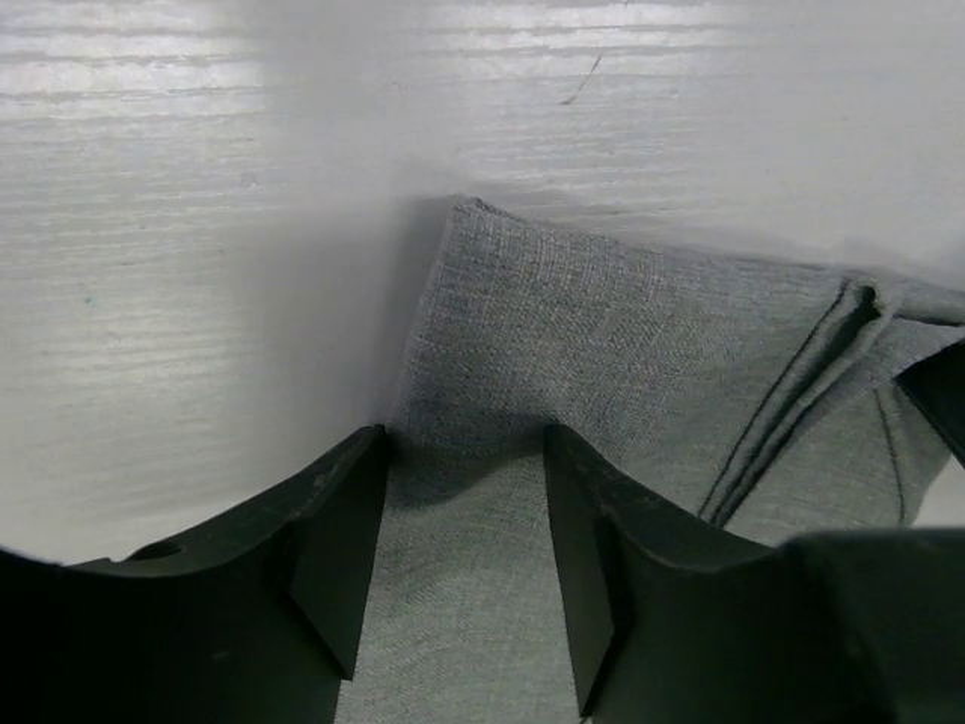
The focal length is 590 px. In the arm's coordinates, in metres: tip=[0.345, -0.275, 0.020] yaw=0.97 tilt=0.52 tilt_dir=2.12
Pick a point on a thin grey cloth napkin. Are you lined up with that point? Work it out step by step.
Thin grey cloth napkin: pixel (732, 380)
Where the gripper would land: (463, 434)
Error right in the picture ≈ 0.073 m
Error up in the picture ≈ 0.009 m
Picture right, in the arm's axes = (cos(yaw), sin(yaw)) = (cos(0.97), sin(0.97)) = (0.565, 0.825)
Picture up, in the arm's axes = (-sin(yaw), cos(yaw)) = (-0.825, 0.565)
Move = error right × picture right + error up × picture up = 0.073 × (0.565, 0.825) + 0.009 × (-0.825, 0.565) = (0.034, 0.065) m
Target = tip + move = (0.345, -0.275) + (0.034, 0.065) = (0.379, -0.210) m
Length of the move = √(0.034² + 0.065²) = 0.073 m
Lined up (within 0.02 m)? 0.073 ≥ 0.02, so no
